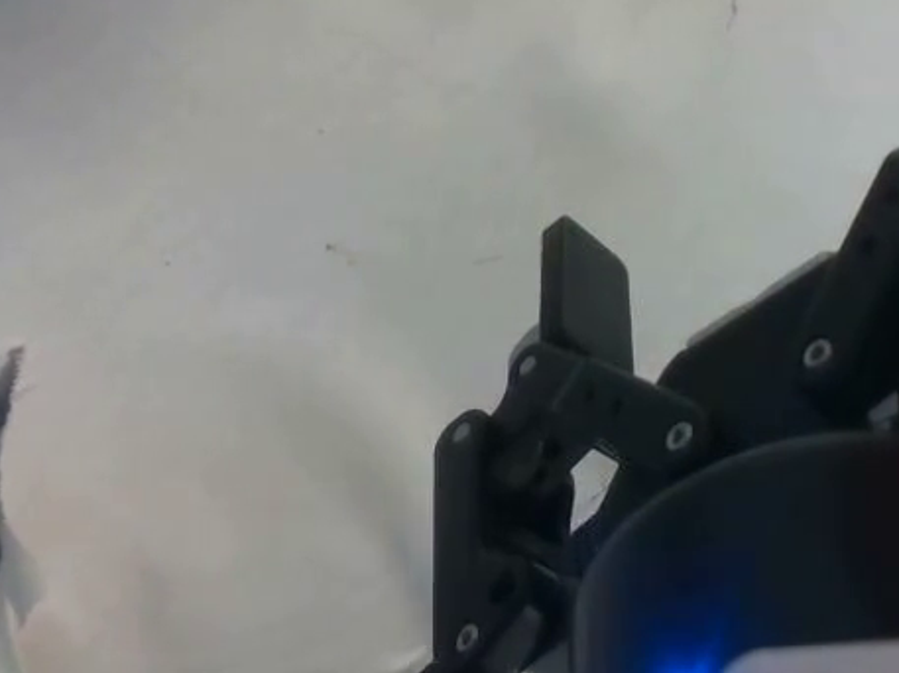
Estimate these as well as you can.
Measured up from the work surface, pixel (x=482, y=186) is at 0.0 inches.
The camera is 9.5 inches above the work surface.
